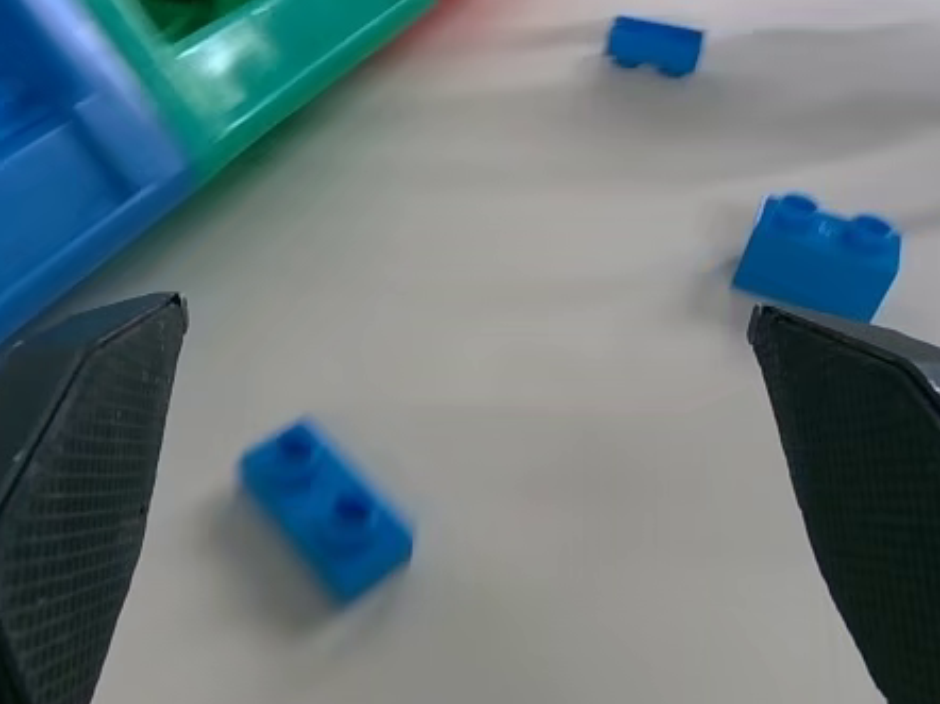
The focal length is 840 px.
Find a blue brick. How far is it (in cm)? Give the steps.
Pixel: (349, 532)
Edge pixels: (271, 438), (384, 577)
Span in the image = √((384 − 271)² + (577 − 438)²) = 179 px
Physical span ≈ 3.2 cm
Distance = focal length × physical span / span in the image = 840 × 3.2 / 179 = 15.0 cm
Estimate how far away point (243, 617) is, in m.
0.139
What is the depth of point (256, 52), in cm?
21.1
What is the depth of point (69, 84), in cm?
17.2
